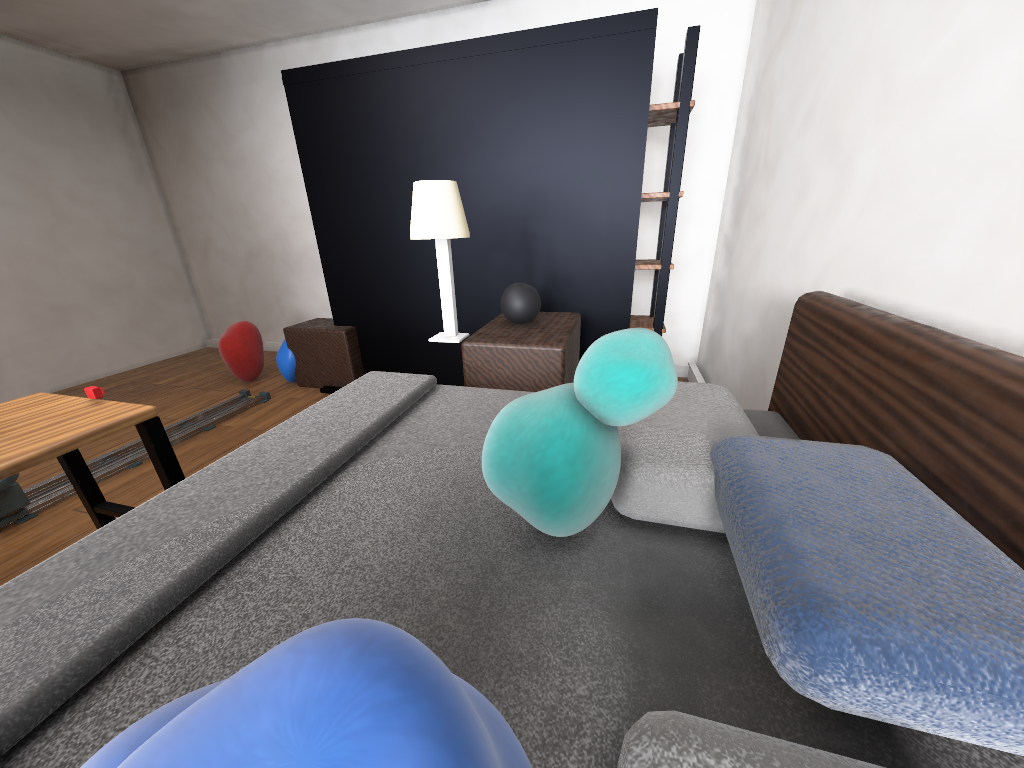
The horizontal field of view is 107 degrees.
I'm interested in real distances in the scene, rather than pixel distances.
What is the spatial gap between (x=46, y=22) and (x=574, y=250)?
4.213m

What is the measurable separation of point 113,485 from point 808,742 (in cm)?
295.1

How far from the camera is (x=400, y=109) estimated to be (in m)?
2.353

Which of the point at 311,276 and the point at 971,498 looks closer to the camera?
the point at 971,498

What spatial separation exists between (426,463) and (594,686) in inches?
26.68

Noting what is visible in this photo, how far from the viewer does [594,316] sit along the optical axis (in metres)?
2.517

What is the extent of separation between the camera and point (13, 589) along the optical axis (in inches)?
26.21

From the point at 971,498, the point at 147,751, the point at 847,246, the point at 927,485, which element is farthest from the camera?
the point at 847,246

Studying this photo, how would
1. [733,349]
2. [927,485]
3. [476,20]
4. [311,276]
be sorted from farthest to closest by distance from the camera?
[311,276]
[476,20]
[733,349]
[927,485]

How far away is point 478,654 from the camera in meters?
0.589

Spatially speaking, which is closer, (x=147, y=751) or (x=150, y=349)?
(x=147, y=751)

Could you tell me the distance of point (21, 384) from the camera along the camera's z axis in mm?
3139

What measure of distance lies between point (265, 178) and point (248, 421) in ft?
8.091

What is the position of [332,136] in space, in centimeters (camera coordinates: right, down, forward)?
(-119.4, -164.7, 252.3)

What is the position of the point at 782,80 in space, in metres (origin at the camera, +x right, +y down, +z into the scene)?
(1.304, -1.463, 1.827)

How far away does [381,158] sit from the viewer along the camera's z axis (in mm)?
2493

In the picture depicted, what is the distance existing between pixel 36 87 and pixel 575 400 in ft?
17.308

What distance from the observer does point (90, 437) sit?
43.68 inches

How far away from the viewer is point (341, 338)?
2952 mm

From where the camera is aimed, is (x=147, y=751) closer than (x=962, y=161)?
Yes

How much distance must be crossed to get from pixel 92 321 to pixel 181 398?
1.456 metres

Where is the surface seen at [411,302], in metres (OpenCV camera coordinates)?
(-0.750, -0.608, 2.829)

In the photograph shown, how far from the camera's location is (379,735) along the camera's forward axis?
14.1 cm
